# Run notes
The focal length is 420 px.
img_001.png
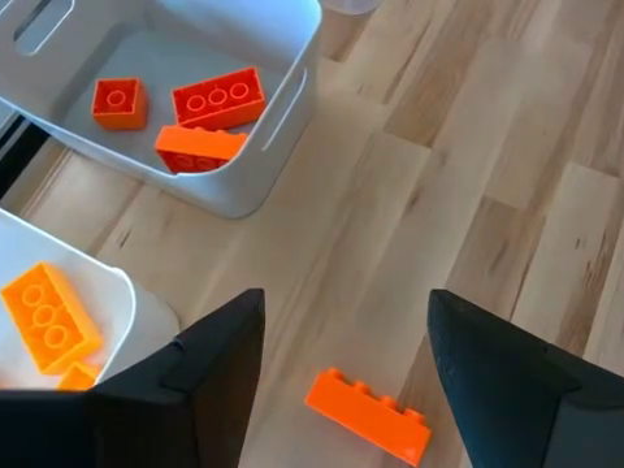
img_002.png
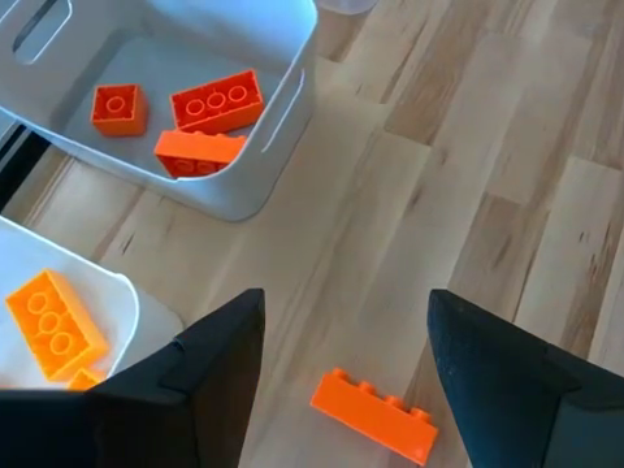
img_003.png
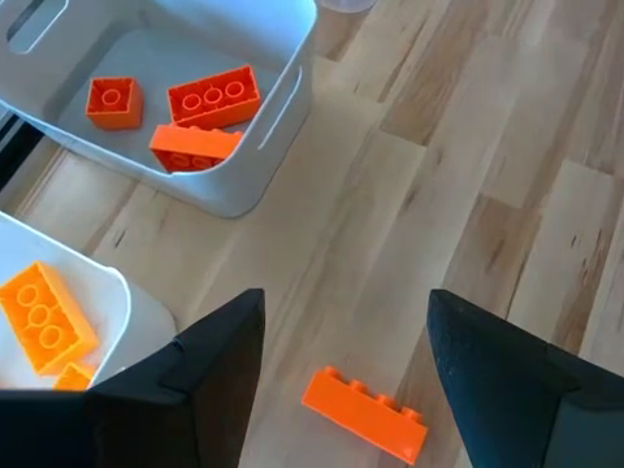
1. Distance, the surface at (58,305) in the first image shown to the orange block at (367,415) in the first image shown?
about 198 millimeters
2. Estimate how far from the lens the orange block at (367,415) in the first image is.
about 217 millimeters
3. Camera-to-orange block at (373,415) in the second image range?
about 216 millimeters
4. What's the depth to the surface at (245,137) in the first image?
about 277 millimeters
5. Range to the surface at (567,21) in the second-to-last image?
about 326 millimeters
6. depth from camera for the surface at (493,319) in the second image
about 88 millimeters
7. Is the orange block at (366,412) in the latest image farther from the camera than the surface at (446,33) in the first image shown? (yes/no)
no
